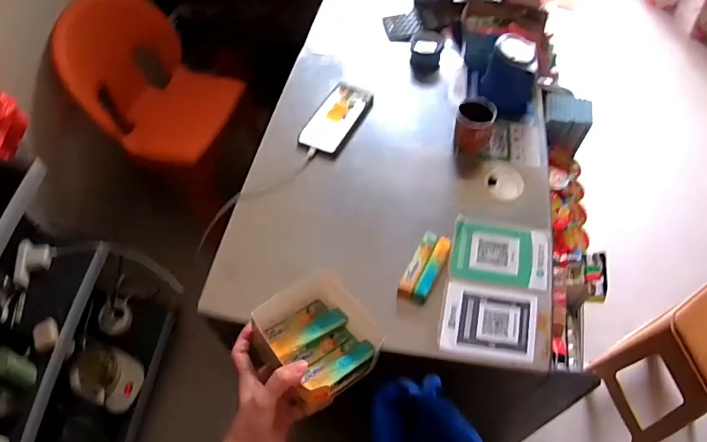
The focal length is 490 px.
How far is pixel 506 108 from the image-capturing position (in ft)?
2.685

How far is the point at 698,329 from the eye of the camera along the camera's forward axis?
0.918 meters

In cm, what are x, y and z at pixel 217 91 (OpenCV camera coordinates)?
(-39.7, -38.3, 135.4)

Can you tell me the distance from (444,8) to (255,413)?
0.869m

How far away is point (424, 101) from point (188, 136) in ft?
2.293

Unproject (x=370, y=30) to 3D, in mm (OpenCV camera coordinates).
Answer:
(40, -395, 956)

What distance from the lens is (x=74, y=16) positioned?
104.4cm

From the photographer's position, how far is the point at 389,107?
2.741 ft

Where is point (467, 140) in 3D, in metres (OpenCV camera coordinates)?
(0.183, -0.127, 0.754)

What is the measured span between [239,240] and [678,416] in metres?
1.127

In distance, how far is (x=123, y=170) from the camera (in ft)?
4.707

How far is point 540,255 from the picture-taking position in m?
0.676

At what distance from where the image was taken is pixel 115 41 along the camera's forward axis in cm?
121.9

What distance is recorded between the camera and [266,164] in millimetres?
757

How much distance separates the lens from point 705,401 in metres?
0.878
